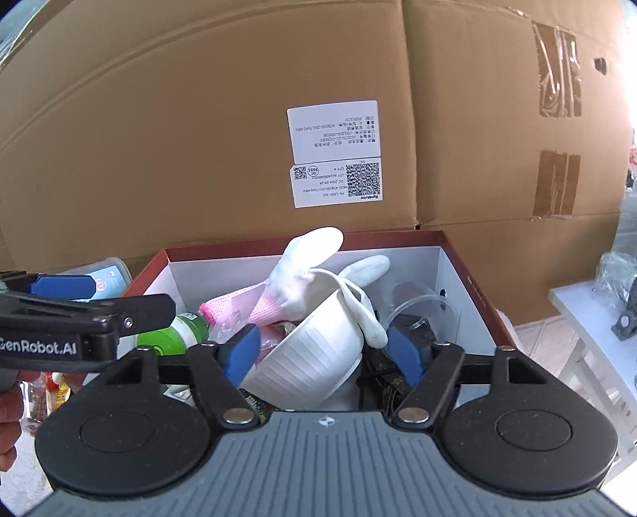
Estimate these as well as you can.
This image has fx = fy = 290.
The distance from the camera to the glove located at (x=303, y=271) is 7.8 in.
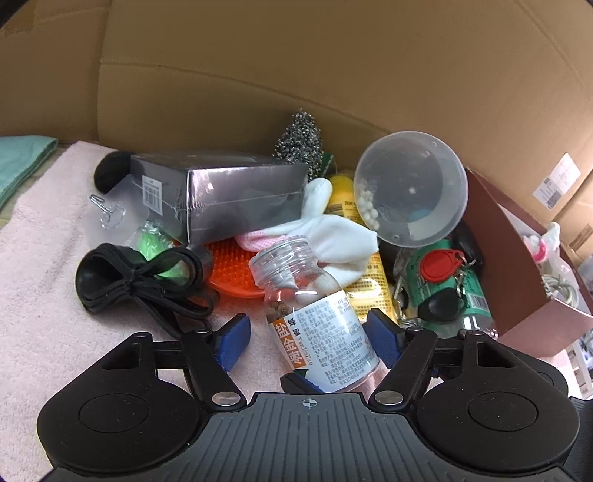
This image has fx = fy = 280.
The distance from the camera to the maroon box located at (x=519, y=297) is 6.6 in.
